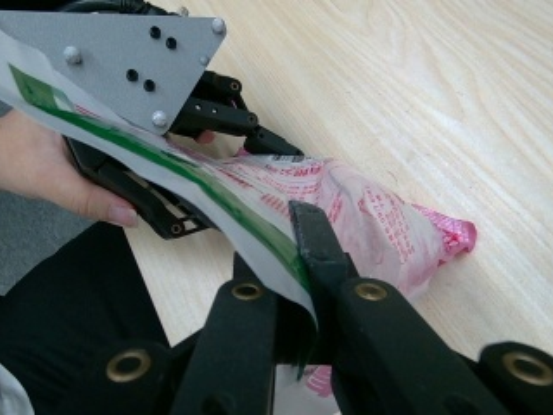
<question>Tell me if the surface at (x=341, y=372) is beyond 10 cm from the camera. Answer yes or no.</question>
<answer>no</answer>
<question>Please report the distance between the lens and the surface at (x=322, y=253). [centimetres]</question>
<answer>around 8.3 cm</answer>
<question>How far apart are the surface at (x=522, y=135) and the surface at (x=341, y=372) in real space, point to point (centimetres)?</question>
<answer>around 22.8 cm</answer>
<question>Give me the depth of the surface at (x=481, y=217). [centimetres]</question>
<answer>around 22.9 cm</answer>
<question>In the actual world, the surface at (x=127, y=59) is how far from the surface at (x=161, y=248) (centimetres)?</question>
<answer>around 15.7 cm</answer>
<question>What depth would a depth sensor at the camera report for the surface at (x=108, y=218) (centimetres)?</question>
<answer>around 19.9 cm</answer>
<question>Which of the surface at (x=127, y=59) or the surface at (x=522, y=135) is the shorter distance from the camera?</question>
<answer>the surface at (x=127, y=59)</answer>
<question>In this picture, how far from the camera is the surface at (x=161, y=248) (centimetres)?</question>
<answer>around 26.3 cm</answer>
